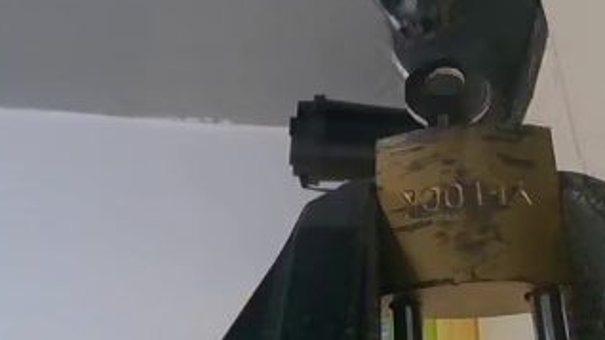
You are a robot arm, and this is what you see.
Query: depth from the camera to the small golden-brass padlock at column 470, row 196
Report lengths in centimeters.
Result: 9.1 centimeters.
